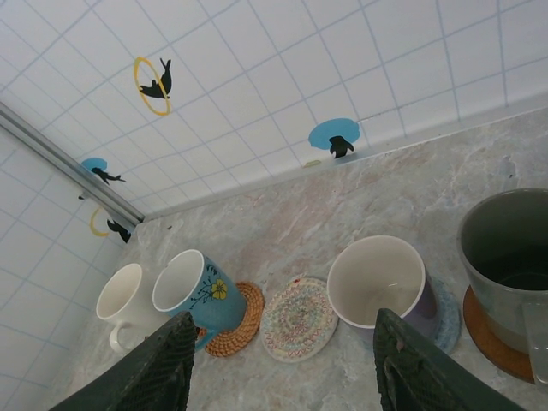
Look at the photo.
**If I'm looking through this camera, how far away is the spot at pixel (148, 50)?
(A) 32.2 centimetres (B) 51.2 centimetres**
B

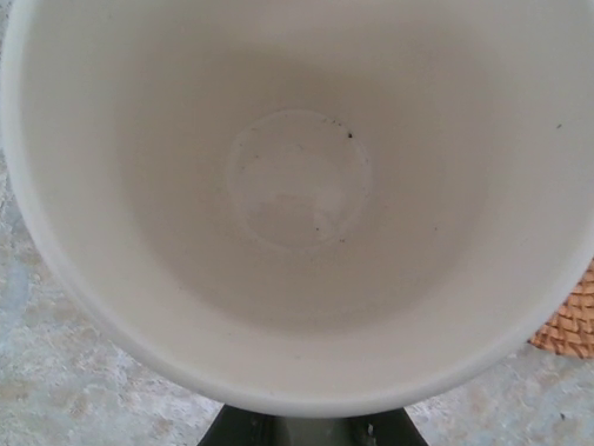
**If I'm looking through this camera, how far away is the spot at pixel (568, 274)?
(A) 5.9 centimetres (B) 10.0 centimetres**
A

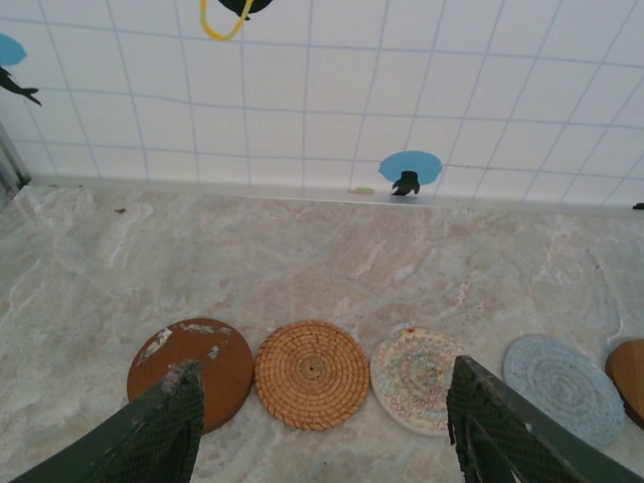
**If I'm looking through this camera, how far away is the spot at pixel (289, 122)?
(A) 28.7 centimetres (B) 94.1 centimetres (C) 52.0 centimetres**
C

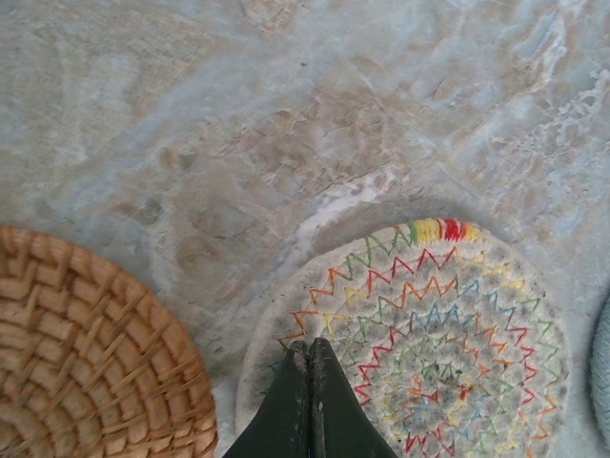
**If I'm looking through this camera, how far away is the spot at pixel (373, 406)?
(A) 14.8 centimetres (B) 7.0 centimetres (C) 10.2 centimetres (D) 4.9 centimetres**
C

